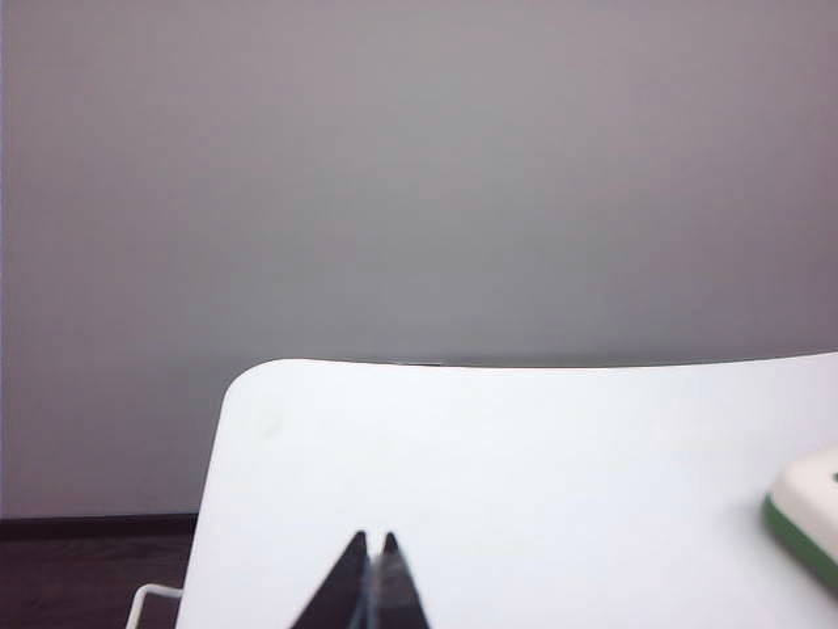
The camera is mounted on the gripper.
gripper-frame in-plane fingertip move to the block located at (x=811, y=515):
right by 234 mm, then down by 197 mm
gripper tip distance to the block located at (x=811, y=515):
361 mm
